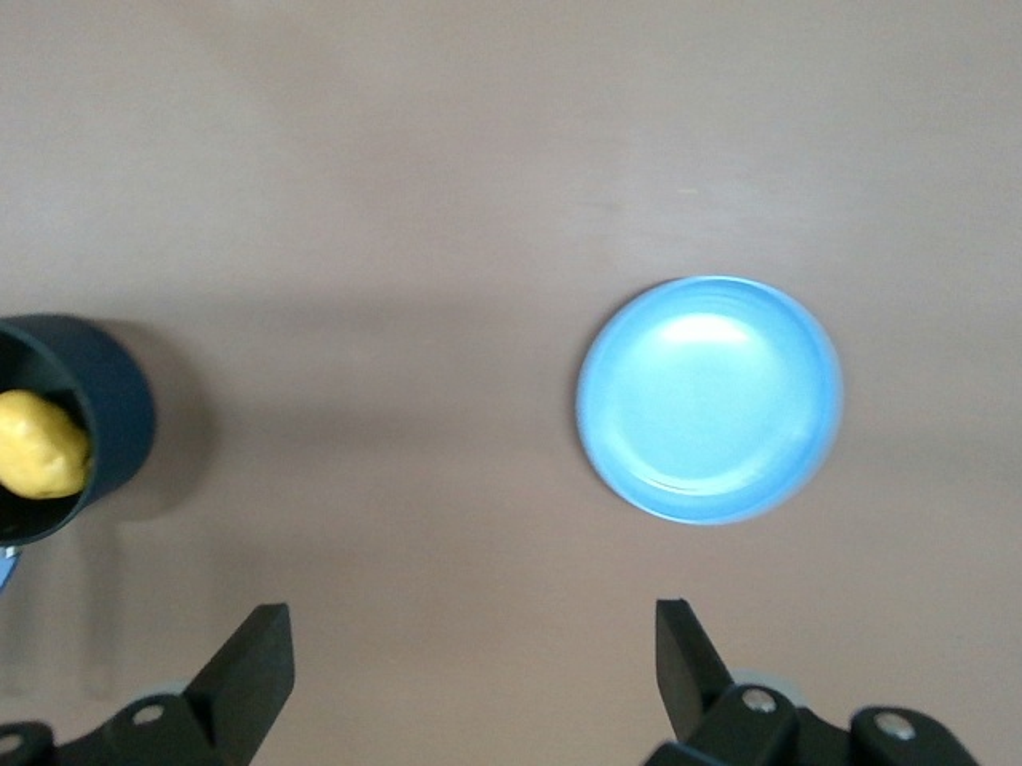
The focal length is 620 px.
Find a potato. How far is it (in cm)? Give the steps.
Pixel: (39, 446)
Endpoints: (45, 399), (45, 498)
Span in pixels = 498 - 399 = 99 px
Physical span ≈ 7.6 cm
Depth = focal length · physical span / span in pixels = 620 · 7.6 / 99 = 47.6 cm
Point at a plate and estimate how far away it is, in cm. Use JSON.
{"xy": [709, 401], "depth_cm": 49.4}
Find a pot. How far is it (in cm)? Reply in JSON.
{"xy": [115, 401], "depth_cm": 46.2}
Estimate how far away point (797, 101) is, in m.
0.453
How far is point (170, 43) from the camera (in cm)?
45.5
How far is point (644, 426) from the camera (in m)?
0.498
